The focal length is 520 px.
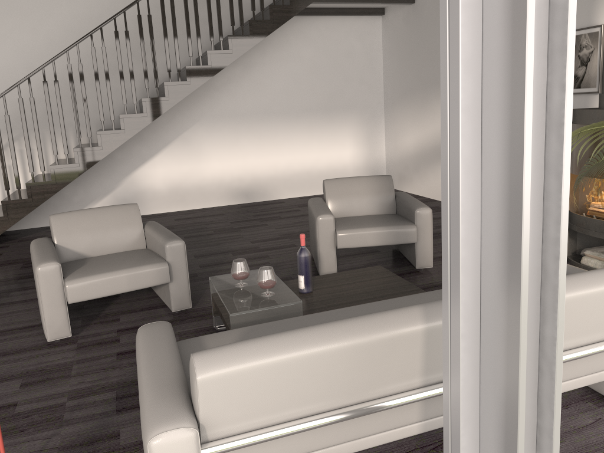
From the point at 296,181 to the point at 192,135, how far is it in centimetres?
172

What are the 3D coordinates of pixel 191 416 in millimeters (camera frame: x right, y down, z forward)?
(-318, 608, 1510)

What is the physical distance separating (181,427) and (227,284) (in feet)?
5.69

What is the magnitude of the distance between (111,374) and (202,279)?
159cm

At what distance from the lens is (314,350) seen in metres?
1.54

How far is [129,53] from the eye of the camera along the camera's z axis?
611 cm

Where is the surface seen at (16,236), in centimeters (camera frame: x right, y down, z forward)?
(-356, 37, 653)

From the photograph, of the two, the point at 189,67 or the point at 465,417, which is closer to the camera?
the point at 465,417

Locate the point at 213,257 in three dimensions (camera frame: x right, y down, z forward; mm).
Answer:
(-854, 496, 5061)

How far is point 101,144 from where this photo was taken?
242 inches

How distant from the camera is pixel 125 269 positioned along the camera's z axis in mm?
3402

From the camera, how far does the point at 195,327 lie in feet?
11.3

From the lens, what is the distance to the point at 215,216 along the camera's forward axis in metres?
7.00

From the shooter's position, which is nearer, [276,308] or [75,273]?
[276,308]

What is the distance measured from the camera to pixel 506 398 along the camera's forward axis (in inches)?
45.9

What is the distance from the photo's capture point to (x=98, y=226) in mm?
3921

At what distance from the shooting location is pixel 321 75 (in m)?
7.95

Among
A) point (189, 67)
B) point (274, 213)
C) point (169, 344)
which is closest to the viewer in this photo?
point (169, 344)

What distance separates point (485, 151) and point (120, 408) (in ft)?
7.20

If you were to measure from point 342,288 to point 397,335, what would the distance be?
5.42ft

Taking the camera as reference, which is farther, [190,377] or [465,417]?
[190,377]

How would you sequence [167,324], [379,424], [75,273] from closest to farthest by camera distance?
[379,424] < [167,324] < [75,273]

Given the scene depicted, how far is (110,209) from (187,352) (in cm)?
218
